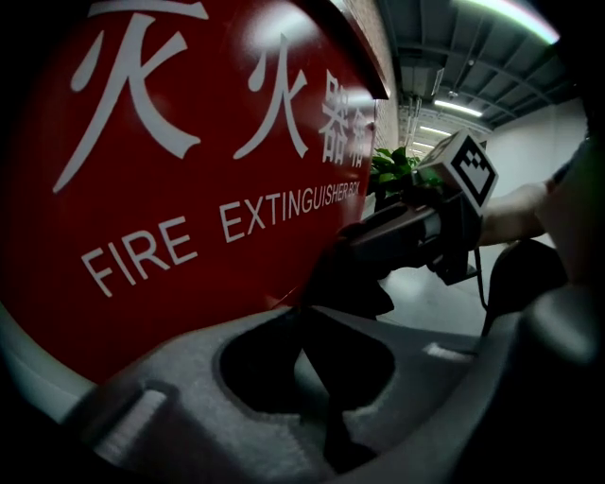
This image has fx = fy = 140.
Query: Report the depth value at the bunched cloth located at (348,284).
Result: 0.145 meters
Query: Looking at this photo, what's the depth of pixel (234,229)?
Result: 0.061 meters
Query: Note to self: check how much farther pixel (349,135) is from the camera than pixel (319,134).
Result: 0.031 meters
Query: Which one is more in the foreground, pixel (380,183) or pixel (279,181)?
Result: pixel (279,181)
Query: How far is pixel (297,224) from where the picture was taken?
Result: 0.099 meters
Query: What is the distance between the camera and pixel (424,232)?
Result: 0.109 meters
